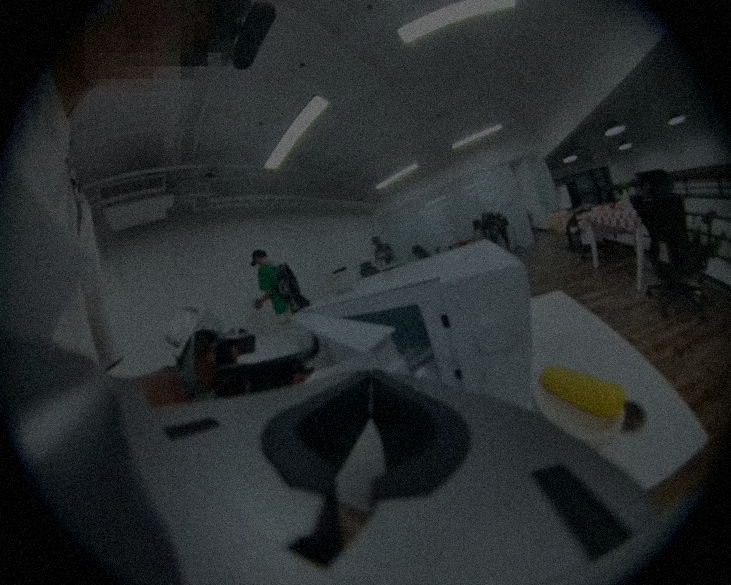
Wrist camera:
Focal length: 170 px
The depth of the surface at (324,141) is 2.9 meters.
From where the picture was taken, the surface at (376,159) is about 4.3 meters away.
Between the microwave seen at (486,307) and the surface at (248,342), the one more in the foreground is the surface at (248,342).
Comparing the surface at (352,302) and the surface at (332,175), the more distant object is the surface at (332,175).
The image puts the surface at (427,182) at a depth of 4.6 meters.
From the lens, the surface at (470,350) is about 0.2 meters away.
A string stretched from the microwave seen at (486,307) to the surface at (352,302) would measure 0.2 meters.
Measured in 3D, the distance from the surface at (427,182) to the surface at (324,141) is 3.2 meters.
